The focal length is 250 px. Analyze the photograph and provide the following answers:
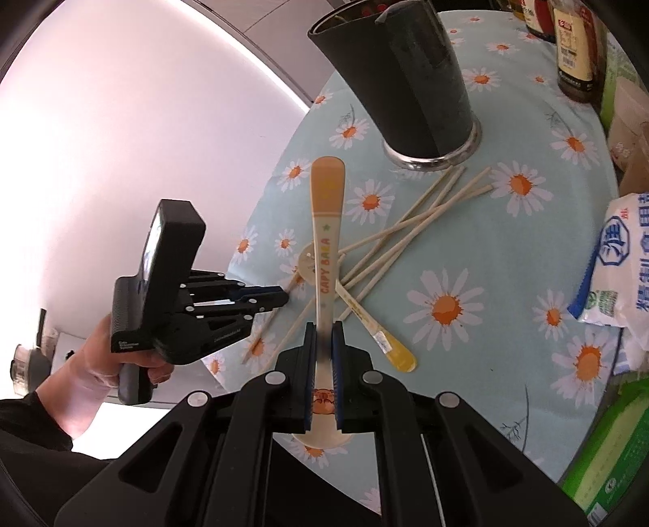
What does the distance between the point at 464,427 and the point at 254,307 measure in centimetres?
20.3

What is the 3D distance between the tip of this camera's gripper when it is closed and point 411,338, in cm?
9.1

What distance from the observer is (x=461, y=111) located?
0.164 m

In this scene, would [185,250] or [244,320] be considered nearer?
[185,250]

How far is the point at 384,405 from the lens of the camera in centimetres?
6.5

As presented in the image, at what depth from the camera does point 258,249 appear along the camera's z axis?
33.6 centimetres

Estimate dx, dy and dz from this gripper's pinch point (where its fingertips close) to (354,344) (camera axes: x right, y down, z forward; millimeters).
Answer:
(28, 30, 82)

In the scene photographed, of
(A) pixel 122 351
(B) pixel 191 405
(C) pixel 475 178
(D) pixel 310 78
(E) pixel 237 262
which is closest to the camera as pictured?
(B) pixel 191 405

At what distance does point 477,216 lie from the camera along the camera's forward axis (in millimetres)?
179

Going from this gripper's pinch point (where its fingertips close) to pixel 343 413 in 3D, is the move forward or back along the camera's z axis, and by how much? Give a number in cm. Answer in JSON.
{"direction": "back", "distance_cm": 6.0}

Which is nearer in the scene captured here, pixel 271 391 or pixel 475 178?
pixel 271 391

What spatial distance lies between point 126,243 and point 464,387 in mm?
1471

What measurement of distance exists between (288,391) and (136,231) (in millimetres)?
1413

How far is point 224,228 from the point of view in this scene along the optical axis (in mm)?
1459

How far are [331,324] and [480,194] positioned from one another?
178 mm

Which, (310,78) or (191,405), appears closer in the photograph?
(191,405)

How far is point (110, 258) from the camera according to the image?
3.198 feet

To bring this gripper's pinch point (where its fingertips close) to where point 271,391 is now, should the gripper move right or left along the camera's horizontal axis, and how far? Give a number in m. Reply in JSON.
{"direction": "left", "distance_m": 0.017}

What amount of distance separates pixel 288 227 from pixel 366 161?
12.7 cm

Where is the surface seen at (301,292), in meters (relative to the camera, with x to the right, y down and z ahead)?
(-0.022, 0.026, 0.266)

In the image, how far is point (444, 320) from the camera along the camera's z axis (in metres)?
0.173

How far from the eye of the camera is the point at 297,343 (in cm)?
24.7

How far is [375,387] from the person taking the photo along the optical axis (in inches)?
2.93

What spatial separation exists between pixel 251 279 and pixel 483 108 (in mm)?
366

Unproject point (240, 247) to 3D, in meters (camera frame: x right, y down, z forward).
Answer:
(-0.123, -0.032, 0.365)

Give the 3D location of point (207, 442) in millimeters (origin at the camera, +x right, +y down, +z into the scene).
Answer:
(-34, 52, 55)

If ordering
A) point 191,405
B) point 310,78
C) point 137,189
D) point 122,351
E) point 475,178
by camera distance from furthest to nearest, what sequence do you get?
point 310,78
point 137,189
point 475,178
point 122,351
point 191,405
